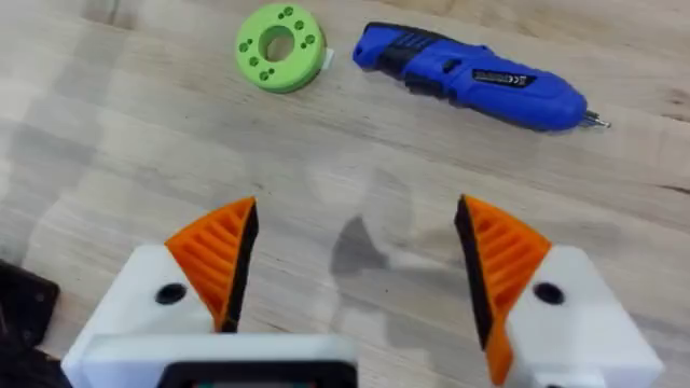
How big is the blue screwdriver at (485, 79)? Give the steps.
Real span ≈ 22.1 cm
Edge pixels: (359, 40), (599, 116)
Span in pixels = √((599 − 359)² + (116 − 40)²) = 252 px
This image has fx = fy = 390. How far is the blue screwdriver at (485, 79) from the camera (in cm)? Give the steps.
Distance from the camera = focal length × real span / span in pixels = 390 × 22.1 / 252 = 34.2 cm
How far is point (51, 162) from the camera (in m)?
0.442
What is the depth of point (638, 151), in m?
0.346
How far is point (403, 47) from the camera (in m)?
0.350
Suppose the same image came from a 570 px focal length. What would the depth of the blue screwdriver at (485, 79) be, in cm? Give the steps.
Distance from the camera = focal length × real span / span in pixels = 570 × 22.1 / 252 = 50.0 cm
